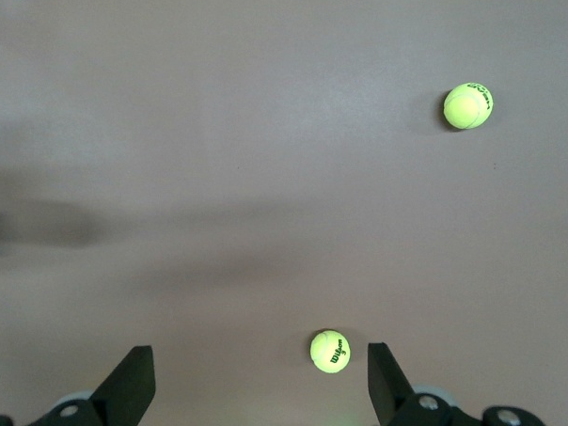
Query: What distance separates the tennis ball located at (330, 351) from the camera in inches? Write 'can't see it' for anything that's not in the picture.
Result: 23.8
